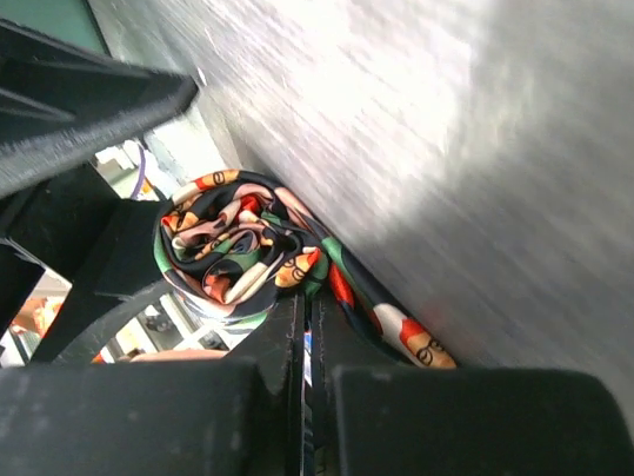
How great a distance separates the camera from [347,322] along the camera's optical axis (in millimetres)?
114

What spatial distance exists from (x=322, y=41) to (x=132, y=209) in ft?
0.614

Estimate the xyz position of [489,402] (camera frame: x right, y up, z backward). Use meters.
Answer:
(0.013, -0.012, -0.033)

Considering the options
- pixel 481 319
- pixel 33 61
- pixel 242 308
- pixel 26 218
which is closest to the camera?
pixel 481 319

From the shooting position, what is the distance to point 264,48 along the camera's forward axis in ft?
0.296

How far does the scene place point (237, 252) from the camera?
135 mm

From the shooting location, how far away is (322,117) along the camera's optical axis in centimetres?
8.7

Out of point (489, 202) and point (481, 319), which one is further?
point (481, 319)

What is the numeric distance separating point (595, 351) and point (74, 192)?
0.697ft

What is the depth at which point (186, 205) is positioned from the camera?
148 millimetres

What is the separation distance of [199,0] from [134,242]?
0.459ft

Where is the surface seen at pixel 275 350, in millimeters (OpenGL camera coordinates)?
(-8, -22, -91)

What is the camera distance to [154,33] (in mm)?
160

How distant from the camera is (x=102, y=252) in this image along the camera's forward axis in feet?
0.720

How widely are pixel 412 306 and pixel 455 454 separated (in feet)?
0.265

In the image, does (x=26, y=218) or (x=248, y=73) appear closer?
(x=248, y=73)

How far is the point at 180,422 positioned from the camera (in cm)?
3.4

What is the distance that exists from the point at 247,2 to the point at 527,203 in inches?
2.42

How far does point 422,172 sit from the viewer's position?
0.070m

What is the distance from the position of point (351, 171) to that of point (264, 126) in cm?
3.9

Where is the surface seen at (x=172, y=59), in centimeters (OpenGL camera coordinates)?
(-5.1, 6.3, -16.2)

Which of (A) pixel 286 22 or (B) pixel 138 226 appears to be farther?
(B) pixel 138 226

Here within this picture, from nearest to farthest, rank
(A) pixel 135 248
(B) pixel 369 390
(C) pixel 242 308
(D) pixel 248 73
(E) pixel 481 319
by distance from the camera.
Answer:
(B) pixel 369 390
(E) pixel 481 319
(D) pixel 248 73
(C) pixel 242 308
(A) pixel 135 248
